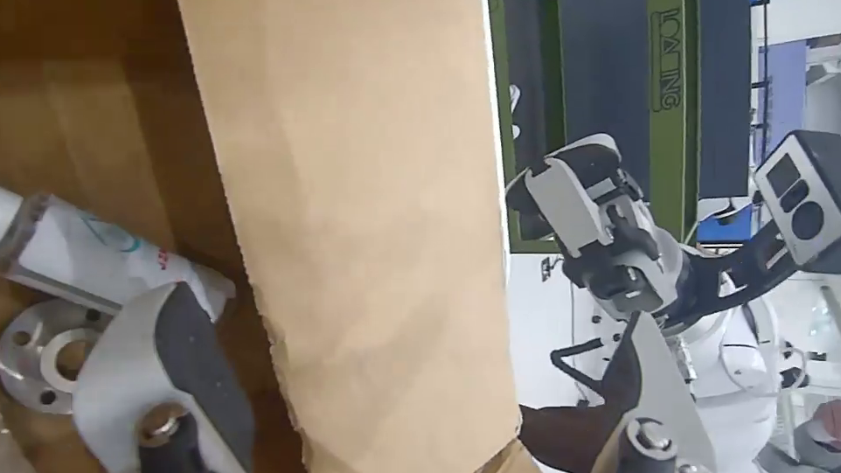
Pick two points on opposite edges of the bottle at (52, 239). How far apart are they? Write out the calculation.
Actual size ~ 3.4 cm
Endpoints: (31, 286), (69, 205)
Apparent size = sqrt((69 - 31)**2 + (286 - 205)**2) = 89 px
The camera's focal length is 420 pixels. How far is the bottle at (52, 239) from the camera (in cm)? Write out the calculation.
Distance = focal length * actual size / apparent size = 420 * 3.4 / 89 = 16.0 cm
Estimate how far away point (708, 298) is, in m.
0.267
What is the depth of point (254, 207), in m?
0.138
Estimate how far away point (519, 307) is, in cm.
215.3
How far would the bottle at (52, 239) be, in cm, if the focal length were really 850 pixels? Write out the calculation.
Distance = focal length * actual size / apparent size = 850 * 3.4 / 89 = 32.5 cm
